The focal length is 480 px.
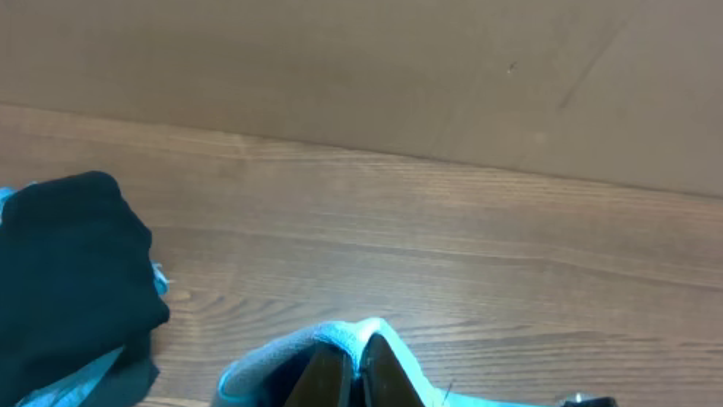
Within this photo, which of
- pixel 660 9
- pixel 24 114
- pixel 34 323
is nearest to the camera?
pixel 34 323

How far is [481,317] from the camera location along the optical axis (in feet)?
2.091

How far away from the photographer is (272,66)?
60.3 centimetres

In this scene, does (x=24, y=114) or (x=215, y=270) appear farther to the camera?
(x=24, y=114)

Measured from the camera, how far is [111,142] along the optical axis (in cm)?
67.4

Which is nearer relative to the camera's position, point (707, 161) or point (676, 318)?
point (676, 318)

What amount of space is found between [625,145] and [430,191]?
1.013 feet

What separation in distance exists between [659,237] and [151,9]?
80.3 centimetres

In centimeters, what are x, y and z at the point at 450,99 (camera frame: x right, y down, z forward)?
(12.2, -14.3, 64.9)

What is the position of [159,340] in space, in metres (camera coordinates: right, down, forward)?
(-0.234, 0.159, 0.554)

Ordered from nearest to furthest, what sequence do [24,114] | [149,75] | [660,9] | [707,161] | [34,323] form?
[34,323]
[660,9]
[149,75]
[24,114]
[707,161]

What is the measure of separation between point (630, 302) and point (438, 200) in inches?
12.18

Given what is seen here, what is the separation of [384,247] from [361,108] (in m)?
0.197

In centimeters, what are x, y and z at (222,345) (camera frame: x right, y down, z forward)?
(-16.4, 16.7, 56.4)

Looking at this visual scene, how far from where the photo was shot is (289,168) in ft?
2.308

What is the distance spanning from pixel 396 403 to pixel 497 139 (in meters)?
0.692

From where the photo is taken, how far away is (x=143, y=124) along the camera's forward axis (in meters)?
0.698

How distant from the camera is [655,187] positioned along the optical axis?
81.2cm

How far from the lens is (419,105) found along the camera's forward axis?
2.168 ft

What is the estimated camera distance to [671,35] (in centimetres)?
55.7

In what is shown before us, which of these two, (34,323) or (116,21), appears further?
(116,21)

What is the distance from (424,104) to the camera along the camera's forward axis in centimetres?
65.8

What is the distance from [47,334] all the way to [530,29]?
0.572m
